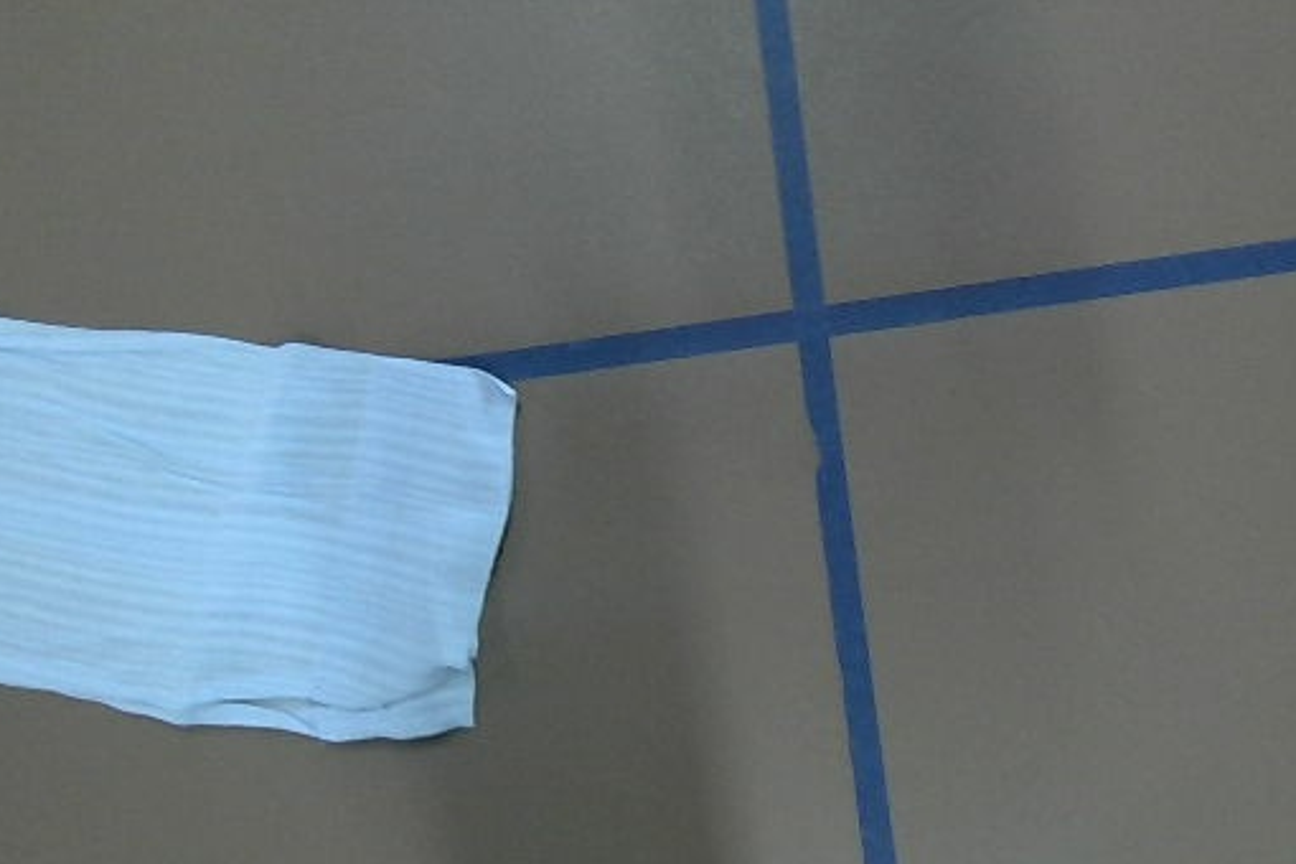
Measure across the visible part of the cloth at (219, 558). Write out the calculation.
Physical size ≈ 12.2 cm
Edges: (203, 723), (241, 344)
Size in the image = √((241 − 203)² + (723 − 344)²) = 381 px
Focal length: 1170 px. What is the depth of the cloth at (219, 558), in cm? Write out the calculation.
Depth = focal length × physical size / size in the image = 1170 × 12.2 / 381 = 37.5 cm
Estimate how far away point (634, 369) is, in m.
0.37
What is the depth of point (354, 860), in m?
0.37
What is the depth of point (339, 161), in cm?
37.4
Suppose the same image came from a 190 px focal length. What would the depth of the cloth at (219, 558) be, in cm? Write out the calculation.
Depth = focal length × physical size / size in the image = 190 × 12.2 / 381 = 6.1 cm
